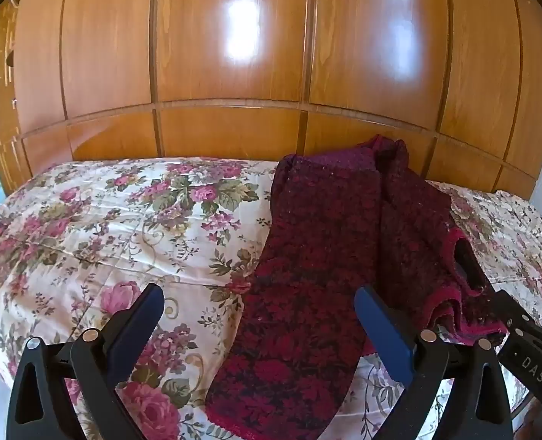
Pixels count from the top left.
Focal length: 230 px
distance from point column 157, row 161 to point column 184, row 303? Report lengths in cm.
41 cm
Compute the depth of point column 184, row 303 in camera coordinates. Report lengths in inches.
9 in
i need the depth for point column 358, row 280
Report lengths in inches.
8 in
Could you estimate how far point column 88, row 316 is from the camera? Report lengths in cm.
19 cm
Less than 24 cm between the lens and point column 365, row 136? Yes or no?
No
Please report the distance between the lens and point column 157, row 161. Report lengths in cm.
51 cm
